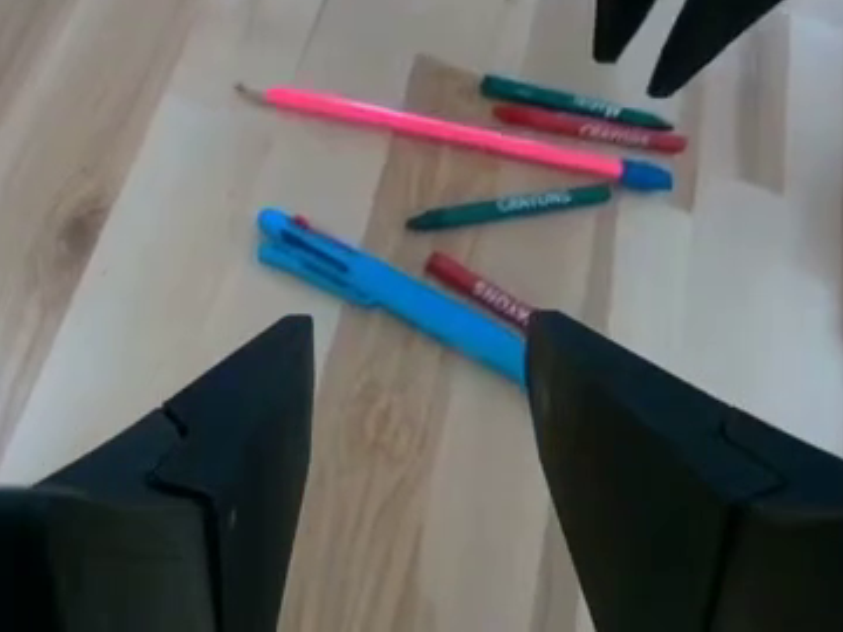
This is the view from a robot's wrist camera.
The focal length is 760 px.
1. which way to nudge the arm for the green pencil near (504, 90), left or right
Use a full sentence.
Aligning the TCP with the green pencil near (504, 90) requires a shift to the right.
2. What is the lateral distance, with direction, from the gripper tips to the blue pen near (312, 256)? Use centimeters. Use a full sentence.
The TCP must translate sideways to align with the blue pen near (312, 256), by 2.6 cm left.
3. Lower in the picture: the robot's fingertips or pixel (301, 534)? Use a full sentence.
Pixel (301, 534) is lower in the picture.
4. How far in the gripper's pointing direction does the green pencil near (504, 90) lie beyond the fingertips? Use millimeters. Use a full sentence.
The forward offset of the green pencil near (504, 90) from the gripper's fingertips along the gripper's pointing direction is 219 mm.
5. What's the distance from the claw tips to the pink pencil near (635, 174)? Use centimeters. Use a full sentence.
From the end effector fingertips to the pink pencil near (635, 174) it is 23.2 cm.
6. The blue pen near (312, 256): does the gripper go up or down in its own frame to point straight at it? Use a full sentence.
In gripper coordinates, the vertical direction toward the blue pen near (312, 256) is down.
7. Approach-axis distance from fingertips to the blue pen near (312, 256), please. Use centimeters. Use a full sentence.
The approach-axis offset between the TCP and the blue pen near (312, 256) is 14.9 cm.
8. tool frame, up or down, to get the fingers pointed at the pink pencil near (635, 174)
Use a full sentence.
In the gripper's frame, pointing straight at the pink pencil near (635, 174) requires the gripper to move down.
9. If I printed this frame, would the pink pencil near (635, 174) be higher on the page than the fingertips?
Yes.
